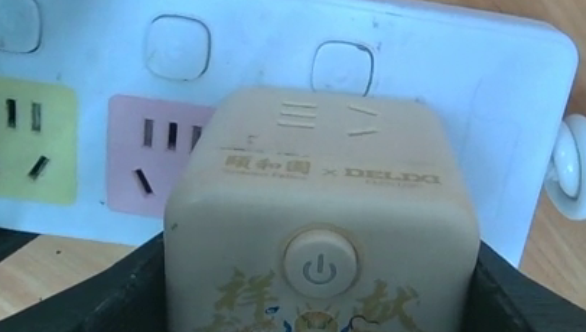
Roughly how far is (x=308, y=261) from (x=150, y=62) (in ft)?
0.259

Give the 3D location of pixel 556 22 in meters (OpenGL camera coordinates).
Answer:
(0.081, 0.044, -0.182)

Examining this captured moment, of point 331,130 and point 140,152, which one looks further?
point 140,152

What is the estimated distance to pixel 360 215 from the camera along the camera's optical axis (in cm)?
10.5

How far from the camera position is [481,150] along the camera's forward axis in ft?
0.528

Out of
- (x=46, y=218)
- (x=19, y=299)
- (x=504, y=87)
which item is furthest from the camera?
(x=19, y=299)

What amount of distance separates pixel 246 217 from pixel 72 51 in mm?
81

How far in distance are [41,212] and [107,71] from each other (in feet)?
0.150

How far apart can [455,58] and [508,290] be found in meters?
0.075

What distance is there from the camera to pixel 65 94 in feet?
0.542

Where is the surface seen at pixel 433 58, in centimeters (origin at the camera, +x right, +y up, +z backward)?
(3.6, 2.7, -15.5)

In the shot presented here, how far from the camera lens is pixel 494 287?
99mm

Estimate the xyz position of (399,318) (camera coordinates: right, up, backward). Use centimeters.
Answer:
(1.9, -2.7, -11.1)

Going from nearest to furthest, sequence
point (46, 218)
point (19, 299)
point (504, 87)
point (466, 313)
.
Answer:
point (466, 313) → point (504, 87) → point (46, 218) → point (19, 299)

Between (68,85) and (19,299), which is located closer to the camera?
(68,85)

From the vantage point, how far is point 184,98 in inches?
6.46

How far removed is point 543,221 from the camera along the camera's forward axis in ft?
0.678

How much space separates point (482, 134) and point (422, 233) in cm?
6.4

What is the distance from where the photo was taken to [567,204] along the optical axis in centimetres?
17.8

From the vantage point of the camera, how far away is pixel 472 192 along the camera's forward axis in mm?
166

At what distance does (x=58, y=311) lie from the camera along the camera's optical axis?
0.306 ft

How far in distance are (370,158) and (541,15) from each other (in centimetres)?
9.7

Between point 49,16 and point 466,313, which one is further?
point 49,16
